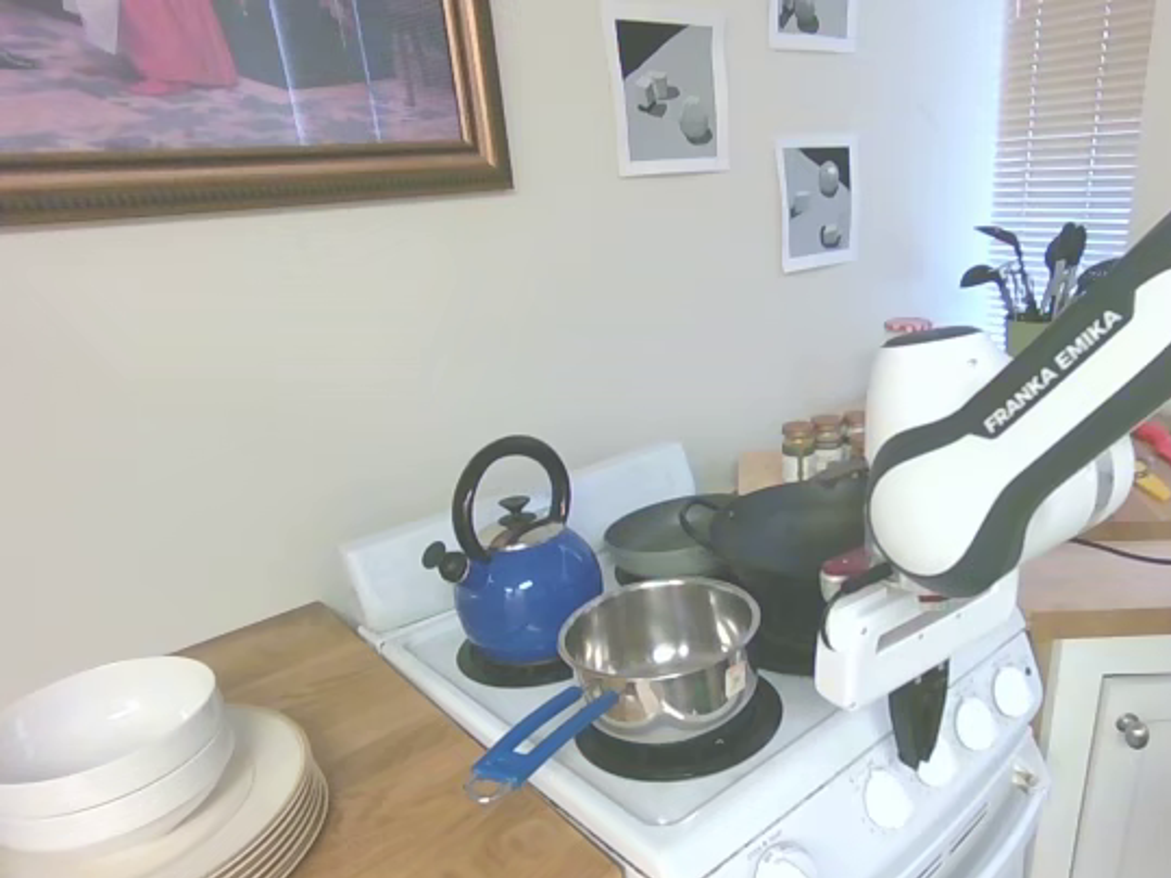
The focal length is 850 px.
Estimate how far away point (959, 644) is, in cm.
66.2
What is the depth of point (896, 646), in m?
0.614
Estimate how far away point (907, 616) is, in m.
0.612
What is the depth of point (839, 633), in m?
0.592
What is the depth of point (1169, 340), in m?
0.364
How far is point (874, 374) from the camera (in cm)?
58.3
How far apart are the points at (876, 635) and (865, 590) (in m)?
0.033
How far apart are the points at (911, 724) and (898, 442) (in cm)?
28.9
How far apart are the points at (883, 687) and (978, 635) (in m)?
0.111
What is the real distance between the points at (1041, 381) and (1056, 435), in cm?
2.7
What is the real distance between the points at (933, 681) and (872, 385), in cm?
24.2
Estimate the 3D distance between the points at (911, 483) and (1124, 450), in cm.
14.5
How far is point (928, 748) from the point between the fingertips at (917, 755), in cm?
1.5
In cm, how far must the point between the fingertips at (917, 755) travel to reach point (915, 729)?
4.1
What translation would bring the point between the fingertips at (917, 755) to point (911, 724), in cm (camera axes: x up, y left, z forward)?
3.1, 1.2, -2.6
